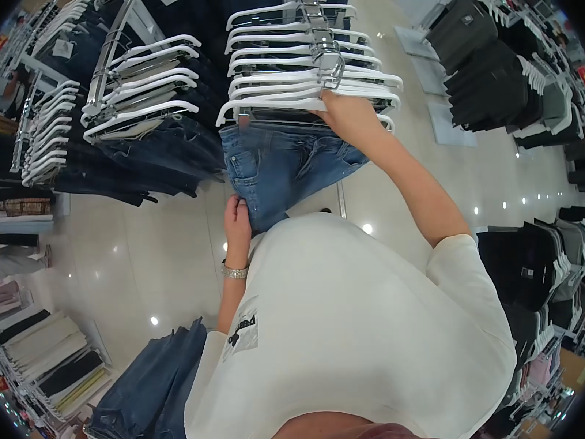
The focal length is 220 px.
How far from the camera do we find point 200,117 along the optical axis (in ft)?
1.72

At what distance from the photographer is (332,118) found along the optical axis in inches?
14.05

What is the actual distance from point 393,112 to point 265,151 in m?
1.61

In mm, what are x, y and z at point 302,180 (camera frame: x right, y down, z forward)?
(25, -98, 563)

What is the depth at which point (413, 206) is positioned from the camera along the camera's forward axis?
1.195 ft

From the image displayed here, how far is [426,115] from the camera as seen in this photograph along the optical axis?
60.66 inches

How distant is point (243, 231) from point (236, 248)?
0.131ft

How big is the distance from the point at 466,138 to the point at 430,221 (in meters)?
2.08

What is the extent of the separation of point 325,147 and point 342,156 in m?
0.07

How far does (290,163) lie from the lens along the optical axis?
1.646 feet

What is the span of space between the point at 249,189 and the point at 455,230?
408mm

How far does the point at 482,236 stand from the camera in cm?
119.3

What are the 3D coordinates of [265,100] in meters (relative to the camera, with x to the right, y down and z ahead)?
(-0.048, -0.217, 0.365)

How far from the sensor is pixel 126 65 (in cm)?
34.2

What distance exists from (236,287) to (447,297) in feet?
1.31

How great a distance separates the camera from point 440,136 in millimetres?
1554

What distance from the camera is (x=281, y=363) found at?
20.7 cm

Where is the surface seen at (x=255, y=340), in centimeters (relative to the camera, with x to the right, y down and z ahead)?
(-4.4, 14.8, 24.2)
